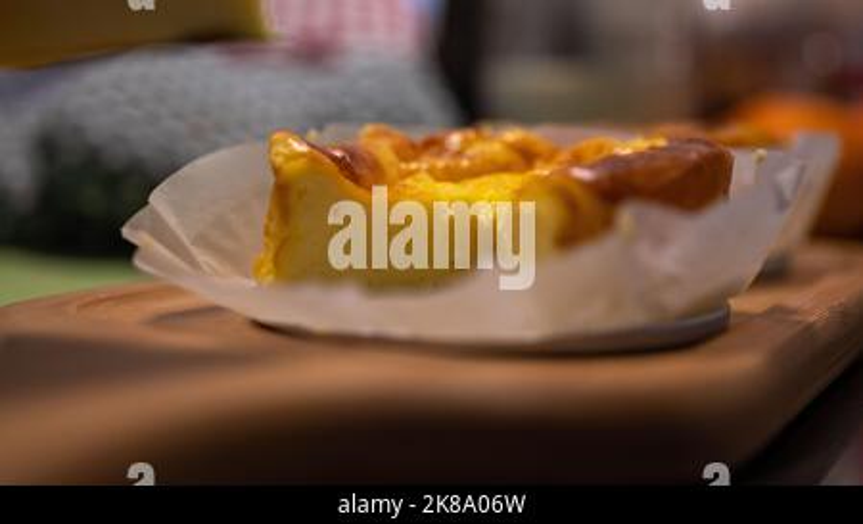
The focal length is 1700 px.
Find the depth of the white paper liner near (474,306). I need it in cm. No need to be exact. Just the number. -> 52
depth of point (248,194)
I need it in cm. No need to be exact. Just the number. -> 66
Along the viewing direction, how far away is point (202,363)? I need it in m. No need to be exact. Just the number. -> 0.53
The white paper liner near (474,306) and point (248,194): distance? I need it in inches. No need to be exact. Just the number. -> 6
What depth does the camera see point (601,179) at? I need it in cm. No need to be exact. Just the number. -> 56
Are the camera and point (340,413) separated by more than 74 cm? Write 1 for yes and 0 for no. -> 0
